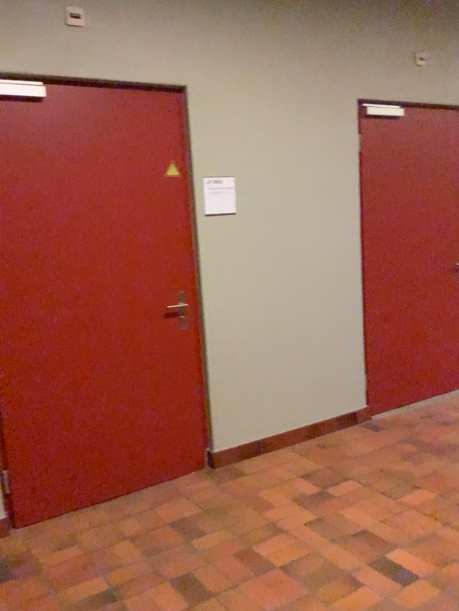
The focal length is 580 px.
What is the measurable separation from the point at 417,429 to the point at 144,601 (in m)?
2.24

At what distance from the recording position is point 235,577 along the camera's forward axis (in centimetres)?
236

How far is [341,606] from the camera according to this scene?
2.14m

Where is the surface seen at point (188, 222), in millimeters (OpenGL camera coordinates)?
(-230, 467, -3259)

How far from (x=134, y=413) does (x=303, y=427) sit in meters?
1.23

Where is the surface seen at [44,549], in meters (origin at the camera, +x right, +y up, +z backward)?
(-0.85, -1.12, -2.64)

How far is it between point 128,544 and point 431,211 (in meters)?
3.19

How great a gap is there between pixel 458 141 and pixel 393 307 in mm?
1417

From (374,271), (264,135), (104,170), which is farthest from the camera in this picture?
(374,271)

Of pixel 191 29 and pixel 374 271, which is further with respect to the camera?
pixel 374 271

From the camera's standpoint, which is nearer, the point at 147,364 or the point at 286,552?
the point at 286,552

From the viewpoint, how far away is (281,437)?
12.3 ft

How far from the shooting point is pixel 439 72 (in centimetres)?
424

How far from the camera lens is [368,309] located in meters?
4.09

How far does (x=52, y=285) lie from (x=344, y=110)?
7.24 feet

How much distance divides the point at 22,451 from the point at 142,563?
84 centimetres

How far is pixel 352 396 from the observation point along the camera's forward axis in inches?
160

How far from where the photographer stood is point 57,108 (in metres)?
2.81

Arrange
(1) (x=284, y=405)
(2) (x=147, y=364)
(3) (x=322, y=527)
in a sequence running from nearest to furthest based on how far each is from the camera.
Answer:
(3) (x=322, y=527) → (2) (x=147, y=364) → (1) (x=284, y=405)

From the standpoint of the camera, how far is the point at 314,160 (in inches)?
145

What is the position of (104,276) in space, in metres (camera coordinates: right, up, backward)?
(-0.66, 0.15, -3.02)

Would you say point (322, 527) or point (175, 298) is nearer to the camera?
point (322, 527)

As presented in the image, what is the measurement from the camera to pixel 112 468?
10.3 ft
